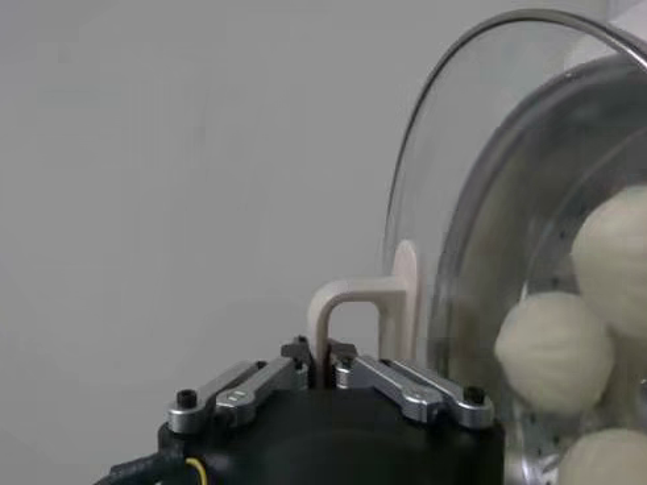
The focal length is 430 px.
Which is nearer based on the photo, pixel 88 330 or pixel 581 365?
pixel 581 365

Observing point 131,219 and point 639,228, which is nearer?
point 639,228

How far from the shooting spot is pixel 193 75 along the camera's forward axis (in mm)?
477

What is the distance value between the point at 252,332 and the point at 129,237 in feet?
0.59

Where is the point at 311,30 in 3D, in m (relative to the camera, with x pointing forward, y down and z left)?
(0.486, -0.237, 0.014)

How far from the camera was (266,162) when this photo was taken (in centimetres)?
49.2

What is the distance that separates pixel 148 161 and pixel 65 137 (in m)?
0.10

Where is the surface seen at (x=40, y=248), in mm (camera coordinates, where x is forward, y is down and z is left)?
(470, 7, 324)

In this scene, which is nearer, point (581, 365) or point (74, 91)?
point (581, 365)

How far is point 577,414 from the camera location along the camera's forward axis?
0.903 ft

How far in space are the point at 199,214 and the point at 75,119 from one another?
0.568ft

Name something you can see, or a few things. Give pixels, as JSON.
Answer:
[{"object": "glass", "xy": [460, 148]}]

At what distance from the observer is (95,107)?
1.530 ft

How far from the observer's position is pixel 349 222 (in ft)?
1.66

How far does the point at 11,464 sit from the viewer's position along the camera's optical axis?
485 mm

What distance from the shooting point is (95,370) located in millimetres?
488

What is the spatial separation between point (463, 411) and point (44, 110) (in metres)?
0.52

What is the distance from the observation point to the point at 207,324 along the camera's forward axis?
498 mm
